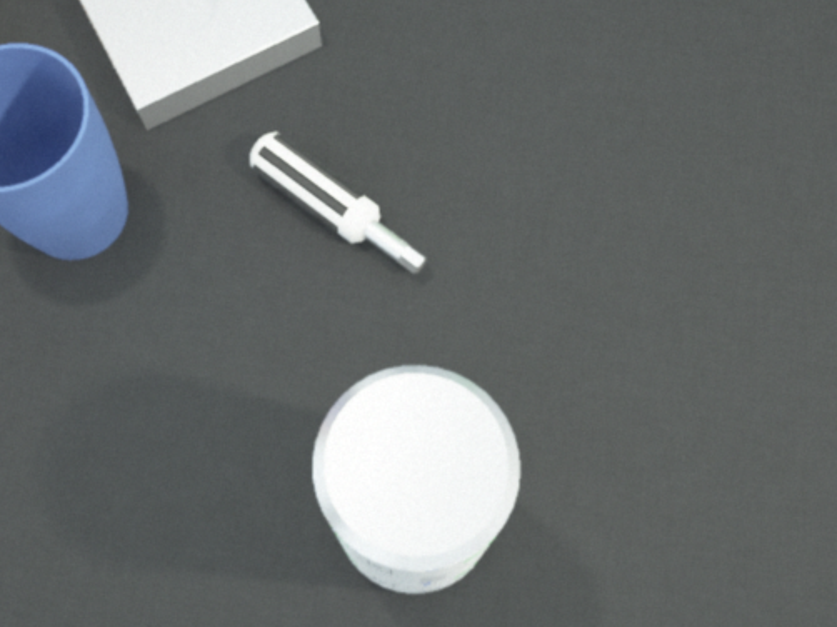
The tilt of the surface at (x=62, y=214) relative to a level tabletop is 86 deg.
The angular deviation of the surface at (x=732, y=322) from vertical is 90 deg.
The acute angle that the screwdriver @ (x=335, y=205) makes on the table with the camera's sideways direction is 39 deg.
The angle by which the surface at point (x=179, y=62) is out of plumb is 90 deg.
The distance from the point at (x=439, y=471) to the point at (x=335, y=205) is 7.0 inches.
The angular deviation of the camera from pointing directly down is 19 deg.
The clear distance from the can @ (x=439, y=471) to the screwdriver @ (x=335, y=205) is 2.9 inches.
